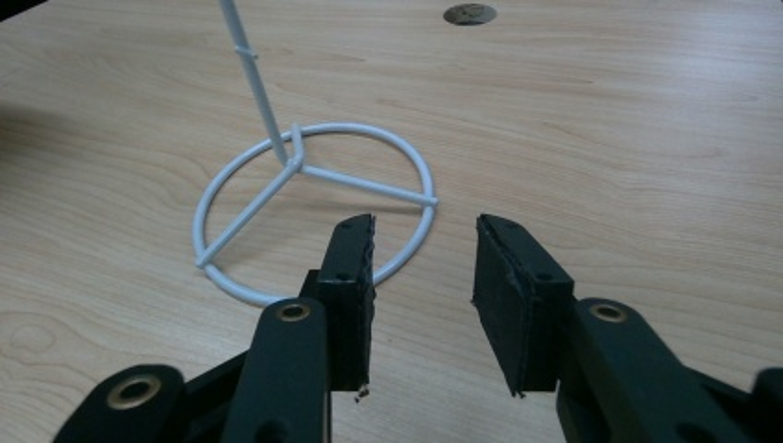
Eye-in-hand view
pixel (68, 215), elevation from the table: 0 millimetres
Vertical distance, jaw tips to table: 71 millimetres
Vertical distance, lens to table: 160 millimetres
